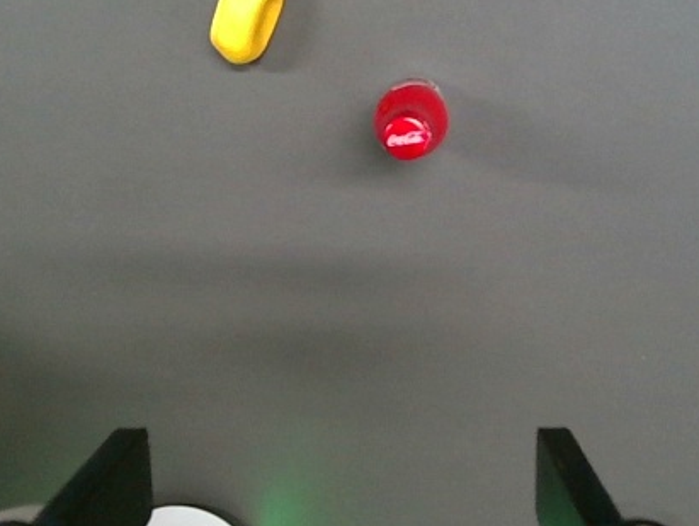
> Determine whether the coke bottle is positioned farther from the camera than the point at (x=369, y=208).
No.
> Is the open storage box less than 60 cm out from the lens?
I can't tell, because I don't see any open storage box.
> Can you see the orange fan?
No.
> Report the depth value at the point at (x=368, y=358). (in cm)
62.1 cm.
